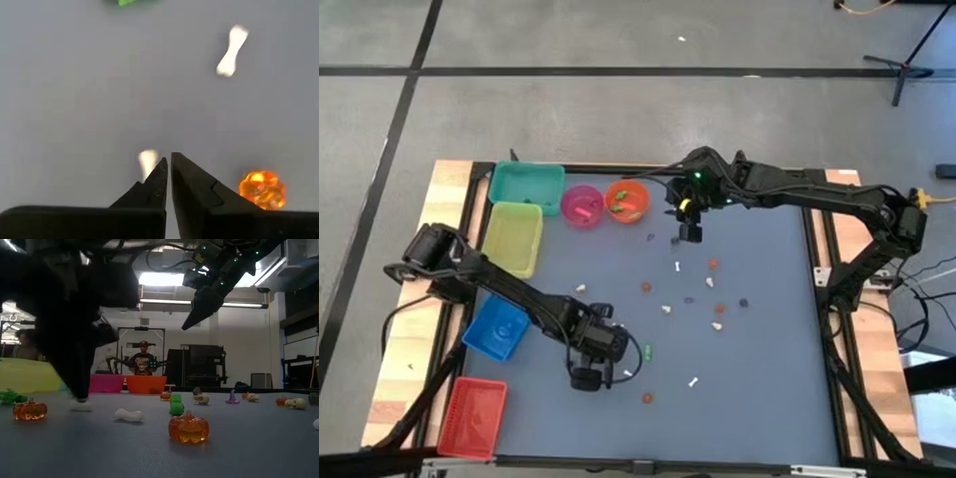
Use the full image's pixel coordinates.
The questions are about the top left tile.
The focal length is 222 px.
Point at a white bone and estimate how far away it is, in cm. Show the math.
Location: (232, 51)
Endpoints: (223, 75), (241, 27)
Size in pixels = √((241 − 223)² + (75 − 27)²) = 51 px
True size ≈ 2.7 cm
Depth = focal length × true size ÷ size in pixels = 222 × 2.7 ÷ 51 = 11.8 cm
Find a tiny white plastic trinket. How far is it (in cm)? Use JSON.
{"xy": [147, 162], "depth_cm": 12.0}
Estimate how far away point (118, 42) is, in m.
0.119
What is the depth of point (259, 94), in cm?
11.9
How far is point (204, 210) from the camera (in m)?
0.060
